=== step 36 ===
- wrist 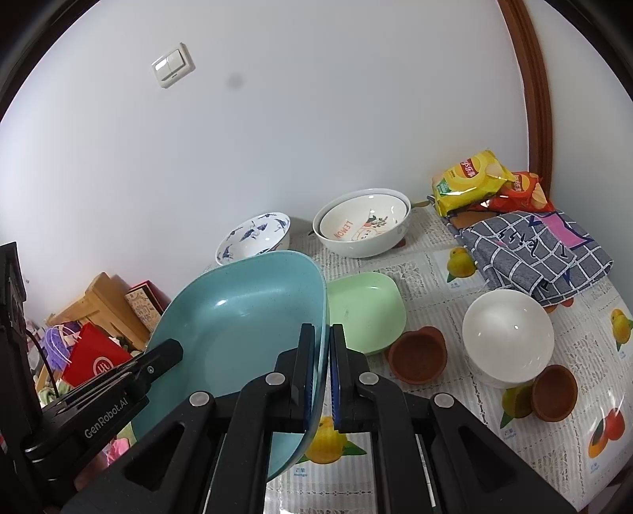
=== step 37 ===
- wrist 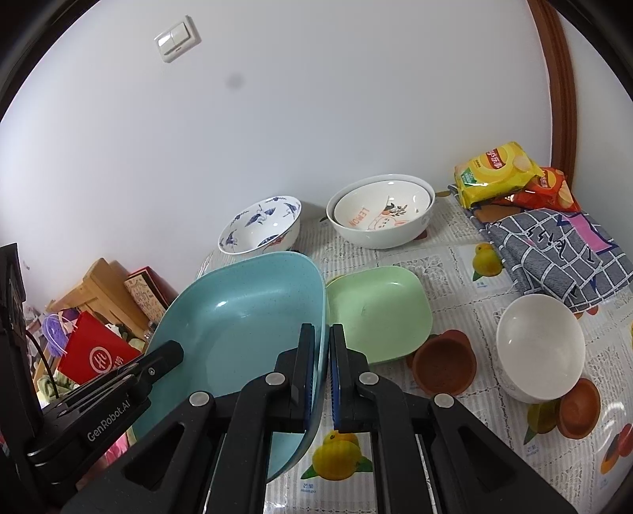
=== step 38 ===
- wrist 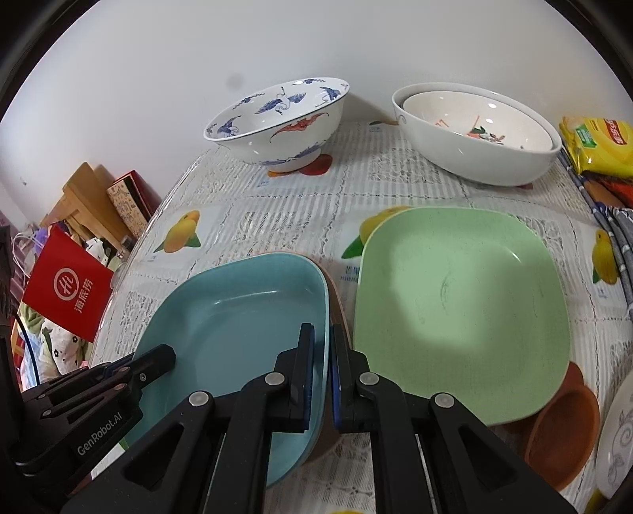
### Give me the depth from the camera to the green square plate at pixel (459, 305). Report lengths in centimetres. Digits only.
14.8

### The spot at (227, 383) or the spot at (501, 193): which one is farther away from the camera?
spot at (501, 193)

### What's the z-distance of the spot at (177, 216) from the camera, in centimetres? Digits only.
28.7

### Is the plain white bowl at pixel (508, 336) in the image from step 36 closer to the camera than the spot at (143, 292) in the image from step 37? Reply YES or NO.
YES

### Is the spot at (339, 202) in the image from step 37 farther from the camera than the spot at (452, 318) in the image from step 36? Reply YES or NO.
YES

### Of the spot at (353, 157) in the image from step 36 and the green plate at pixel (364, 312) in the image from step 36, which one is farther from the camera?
spot at (353, 157) in the image from step 36

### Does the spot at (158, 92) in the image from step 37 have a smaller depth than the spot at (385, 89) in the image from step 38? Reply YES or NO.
NO

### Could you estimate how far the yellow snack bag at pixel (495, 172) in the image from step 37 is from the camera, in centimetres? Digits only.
34.1

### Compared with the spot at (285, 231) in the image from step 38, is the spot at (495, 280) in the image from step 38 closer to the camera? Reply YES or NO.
YES

